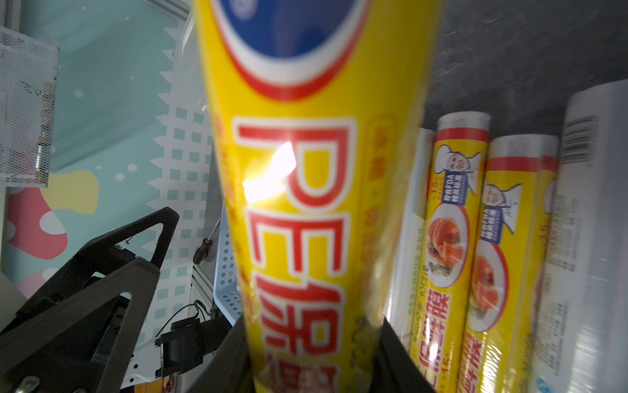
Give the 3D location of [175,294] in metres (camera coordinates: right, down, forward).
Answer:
(-0.445, 0.321, 0.731)

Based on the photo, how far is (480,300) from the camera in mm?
173

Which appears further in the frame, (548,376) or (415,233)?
(415,233)

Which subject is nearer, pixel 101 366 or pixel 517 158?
pixel 101 366

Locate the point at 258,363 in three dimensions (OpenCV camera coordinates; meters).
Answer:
(-0.014, 0.045, 0.061)

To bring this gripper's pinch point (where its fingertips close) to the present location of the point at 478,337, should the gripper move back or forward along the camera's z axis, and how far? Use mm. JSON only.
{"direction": "forward", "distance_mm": 78}

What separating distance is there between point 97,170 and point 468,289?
80.6 centimetres

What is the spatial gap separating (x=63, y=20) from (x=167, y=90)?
0.756 feet

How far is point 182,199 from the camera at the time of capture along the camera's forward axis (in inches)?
28.41

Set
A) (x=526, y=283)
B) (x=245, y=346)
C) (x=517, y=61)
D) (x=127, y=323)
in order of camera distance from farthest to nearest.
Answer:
1. (x=517, y=61)
2. (x=526, y=283)
3. (x=127, y=323)
4. (x=245, y=346)

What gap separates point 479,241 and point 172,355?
533 mm

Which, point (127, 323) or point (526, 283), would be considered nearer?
point (127, 323)

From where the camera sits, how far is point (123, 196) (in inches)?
24.37

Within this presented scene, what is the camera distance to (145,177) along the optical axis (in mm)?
649

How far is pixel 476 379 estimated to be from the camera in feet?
0.566

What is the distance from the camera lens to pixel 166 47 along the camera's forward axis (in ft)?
2.149

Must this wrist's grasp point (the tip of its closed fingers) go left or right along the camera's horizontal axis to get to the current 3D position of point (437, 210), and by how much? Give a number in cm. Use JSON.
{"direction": "right", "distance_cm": 11.5}

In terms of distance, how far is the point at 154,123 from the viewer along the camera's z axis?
0.652 metres

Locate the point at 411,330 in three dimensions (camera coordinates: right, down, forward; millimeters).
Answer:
(100, 128, 216)

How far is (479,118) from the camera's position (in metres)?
0.188

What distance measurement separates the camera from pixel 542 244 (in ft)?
0.511

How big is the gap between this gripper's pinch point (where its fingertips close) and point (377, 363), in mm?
40

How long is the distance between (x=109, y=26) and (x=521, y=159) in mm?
875

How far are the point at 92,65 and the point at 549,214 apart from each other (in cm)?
87.8

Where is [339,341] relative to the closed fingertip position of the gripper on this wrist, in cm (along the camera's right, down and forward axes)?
(0.7, -1.5, -3.9)

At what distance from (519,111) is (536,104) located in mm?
11

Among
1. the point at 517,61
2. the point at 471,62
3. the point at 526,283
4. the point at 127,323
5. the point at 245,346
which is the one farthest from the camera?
the point at 471,62
